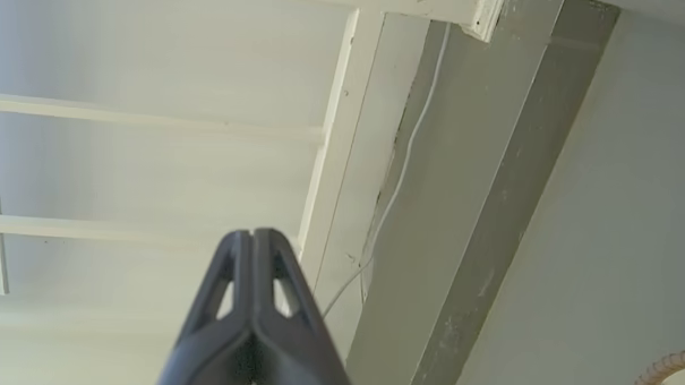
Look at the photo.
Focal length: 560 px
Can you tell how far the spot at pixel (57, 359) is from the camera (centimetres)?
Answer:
about 98.8 centimetres
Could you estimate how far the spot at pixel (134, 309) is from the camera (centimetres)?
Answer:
about 113.0 centimetres
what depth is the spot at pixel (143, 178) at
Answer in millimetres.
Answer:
about 1033 millimetres
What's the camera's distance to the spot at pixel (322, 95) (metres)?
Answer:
about 1.045 metres
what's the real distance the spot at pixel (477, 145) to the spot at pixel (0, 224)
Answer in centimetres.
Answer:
about 69.0 centimetres
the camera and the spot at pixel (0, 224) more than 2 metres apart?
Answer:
no
